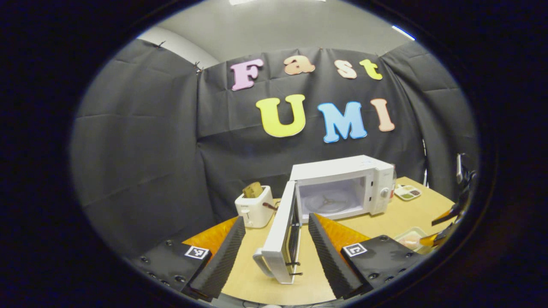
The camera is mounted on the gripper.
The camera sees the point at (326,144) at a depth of 36.0 in.
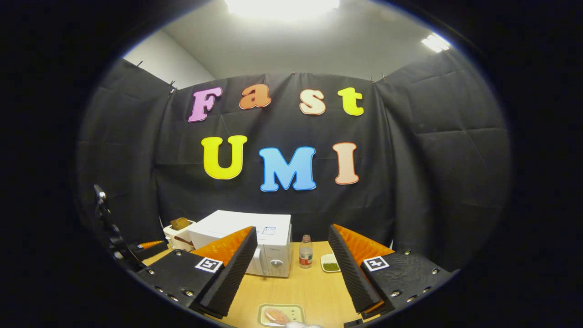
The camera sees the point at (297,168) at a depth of 35.1 in.
